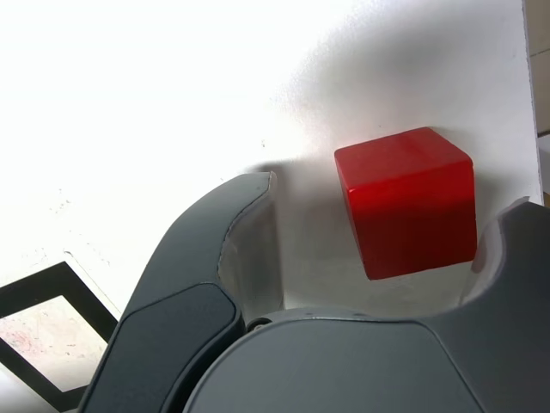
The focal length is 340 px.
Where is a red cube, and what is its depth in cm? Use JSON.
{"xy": [407, 181], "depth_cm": 10.7}
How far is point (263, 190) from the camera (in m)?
0.111
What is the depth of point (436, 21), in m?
0.121
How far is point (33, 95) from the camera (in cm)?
14.0
